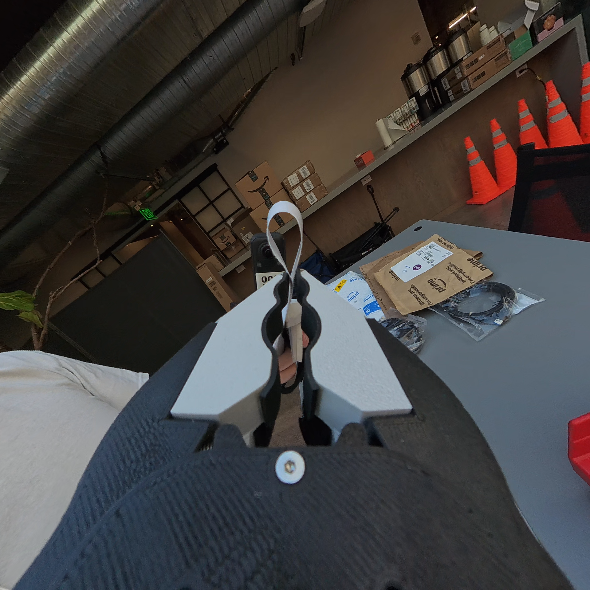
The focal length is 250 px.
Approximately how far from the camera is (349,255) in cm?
283.5

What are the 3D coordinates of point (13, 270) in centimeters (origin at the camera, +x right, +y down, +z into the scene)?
(-364.3, -32.1, 320.9)

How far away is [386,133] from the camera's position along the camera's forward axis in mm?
2776

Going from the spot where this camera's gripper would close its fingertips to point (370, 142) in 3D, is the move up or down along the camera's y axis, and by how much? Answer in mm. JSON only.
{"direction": "up", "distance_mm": 2786}

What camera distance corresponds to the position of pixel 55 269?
441.7 cm

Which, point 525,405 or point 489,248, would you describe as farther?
point 489,248

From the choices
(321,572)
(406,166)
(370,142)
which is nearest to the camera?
(321,572)

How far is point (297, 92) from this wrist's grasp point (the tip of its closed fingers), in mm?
5374

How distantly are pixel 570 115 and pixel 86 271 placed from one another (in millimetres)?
7138

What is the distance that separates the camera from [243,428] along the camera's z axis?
70mm

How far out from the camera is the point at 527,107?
98.22 inches

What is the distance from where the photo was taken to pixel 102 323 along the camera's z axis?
2.96m

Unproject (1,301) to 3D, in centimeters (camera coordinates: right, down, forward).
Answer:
(-193.4, 4.1, 162.9)

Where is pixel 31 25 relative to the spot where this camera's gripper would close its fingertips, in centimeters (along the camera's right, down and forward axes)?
(-152.3, -154.3, 127.9)

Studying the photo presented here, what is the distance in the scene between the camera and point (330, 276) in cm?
270.8

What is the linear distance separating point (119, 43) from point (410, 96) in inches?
114.39

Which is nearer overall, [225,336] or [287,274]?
[225,336]

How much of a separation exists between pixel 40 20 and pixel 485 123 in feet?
12.30

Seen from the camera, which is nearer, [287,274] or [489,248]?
[287,274]

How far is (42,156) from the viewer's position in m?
1.87

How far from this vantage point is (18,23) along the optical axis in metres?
1.40

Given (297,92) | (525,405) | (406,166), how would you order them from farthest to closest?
(297,92) > (406,166) > (525,405)

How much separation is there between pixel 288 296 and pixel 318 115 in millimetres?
5316

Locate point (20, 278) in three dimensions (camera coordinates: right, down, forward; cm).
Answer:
(-407.7, -23.9, 367.2)

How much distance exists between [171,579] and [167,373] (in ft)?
0.15

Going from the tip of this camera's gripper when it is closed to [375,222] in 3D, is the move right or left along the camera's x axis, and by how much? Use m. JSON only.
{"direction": "right", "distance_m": 0.983}

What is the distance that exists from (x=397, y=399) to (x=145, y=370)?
12.793 feet
